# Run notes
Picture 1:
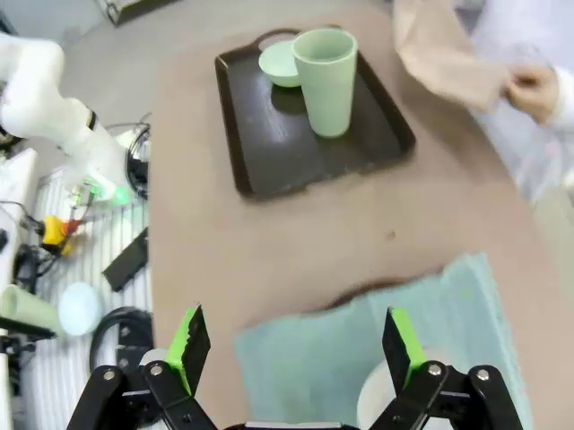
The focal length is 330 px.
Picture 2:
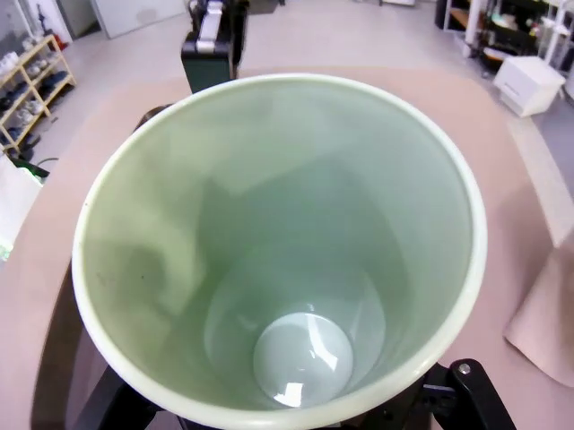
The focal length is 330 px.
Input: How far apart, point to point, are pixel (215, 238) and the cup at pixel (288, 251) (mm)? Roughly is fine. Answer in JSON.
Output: {"result_mm": 37}
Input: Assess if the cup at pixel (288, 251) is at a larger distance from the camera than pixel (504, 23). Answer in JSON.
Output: {"result": false}
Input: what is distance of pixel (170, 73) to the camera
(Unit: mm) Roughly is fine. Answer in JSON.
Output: {"result_mm": 2190}
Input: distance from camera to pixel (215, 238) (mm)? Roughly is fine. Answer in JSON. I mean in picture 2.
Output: {"result_mm": 134}
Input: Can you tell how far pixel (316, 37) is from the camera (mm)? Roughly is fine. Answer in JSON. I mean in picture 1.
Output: {"result_mm": 402}
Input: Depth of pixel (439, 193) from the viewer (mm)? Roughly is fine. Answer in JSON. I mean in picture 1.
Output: {"result_mm": 445}
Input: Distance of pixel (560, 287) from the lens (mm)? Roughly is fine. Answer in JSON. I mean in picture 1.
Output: {"result_mm": 351}
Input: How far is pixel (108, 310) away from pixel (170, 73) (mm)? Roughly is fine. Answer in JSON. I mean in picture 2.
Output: {"result_mm": 2570}
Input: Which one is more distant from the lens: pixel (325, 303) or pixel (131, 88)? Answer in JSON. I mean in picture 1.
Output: {"result": "pixel (131, 88)"}
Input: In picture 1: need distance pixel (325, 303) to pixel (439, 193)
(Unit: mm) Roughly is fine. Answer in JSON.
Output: {"result_mm": 232}
